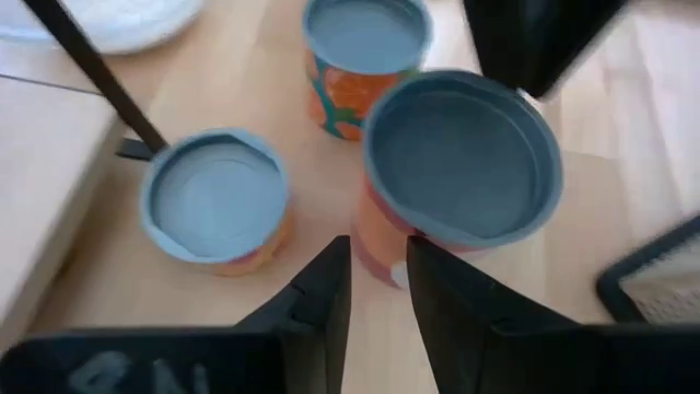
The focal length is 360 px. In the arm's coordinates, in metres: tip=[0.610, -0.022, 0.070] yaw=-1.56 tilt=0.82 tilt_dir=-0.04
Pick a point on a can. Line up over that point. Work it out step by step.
Can: at (365, 34)
Going straight down, the gripper lands at: (362, 301)
Offset right in the picture ≈ -0.003 m
Offset up in the picture ≈ 0.119 m
Picture right, in the arm's axes = (cos(yaw), sin(yaw)) = (cos(-1.56), sin(-1.56)) = (0.011, -1.000)
Picture up, in the arm's axes = (-sin(yaw), cos(yaw)) = (1.000, 0.011)
Move = offset right · picture right + offset up · picture up = -0.003 · (0.011, -1.000) + 0.119 · (1.000, 0.011) = (0.119, 0.004) m
Goal = tip + move = (0.610, -0.022) + (0.119, 0.004) = (0.729, -0.018) m
Distance to move = √(0.119² + 0.004²) = 0.119 m
Lined up before the move (within 0.02 m)? 0.119 ≥ 0.02, so no
